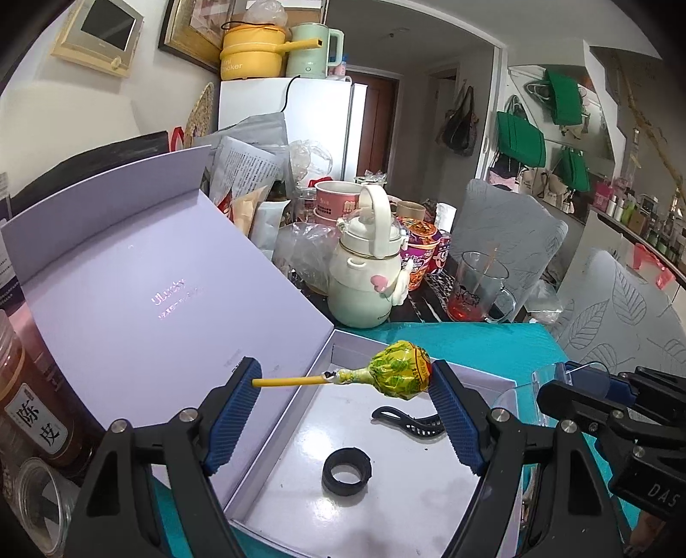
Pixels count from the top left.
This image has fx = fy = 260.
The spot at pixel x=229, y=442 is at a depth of 7.1cm.
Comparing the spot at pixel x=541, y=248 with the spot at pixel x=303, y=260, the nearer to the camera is the spot at pixel x=303, y=260.
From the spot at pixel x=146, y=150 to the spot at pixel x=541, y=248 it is 83.6cm.
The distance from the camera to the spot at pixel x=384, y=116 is 319.2cm.
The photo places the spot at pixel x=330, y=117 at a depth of 75.7cm.
